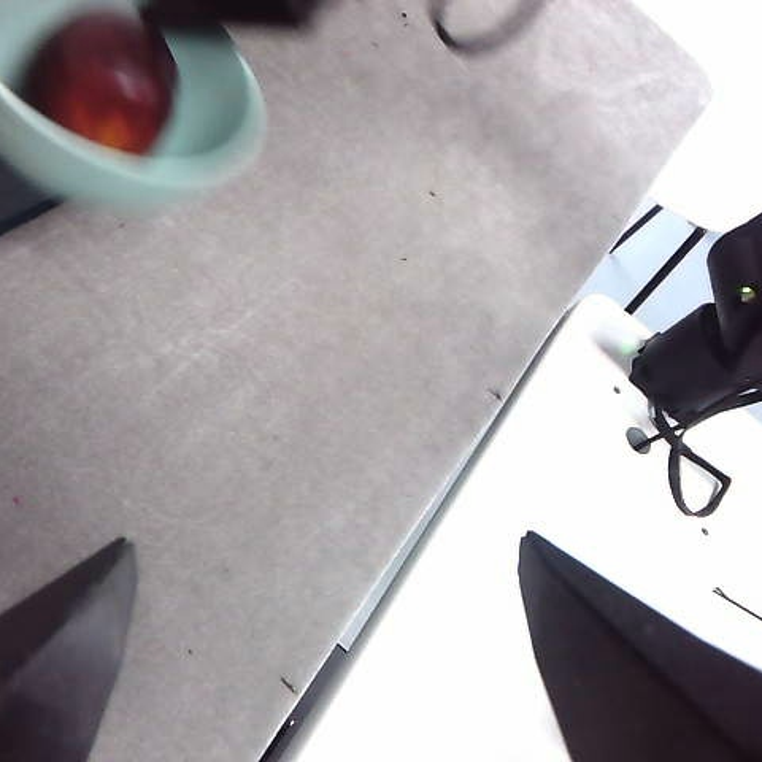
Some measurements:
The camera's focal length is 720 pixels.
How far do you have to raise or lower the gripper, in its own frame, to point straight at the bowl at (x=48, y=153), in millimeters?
up: 56

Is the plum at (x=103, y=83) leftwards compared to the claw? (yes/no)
Yes.

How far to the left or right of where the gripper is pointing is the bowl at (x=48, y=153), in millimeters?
left: 106

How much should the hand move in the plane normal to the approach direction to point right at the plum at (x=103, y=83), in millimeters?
left: 90, then up: 81

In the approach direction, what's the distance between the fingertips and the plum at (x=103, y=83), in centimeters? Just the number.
20.3

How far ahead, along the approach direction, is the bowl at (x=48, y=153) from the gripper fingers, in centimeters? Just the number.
17.9

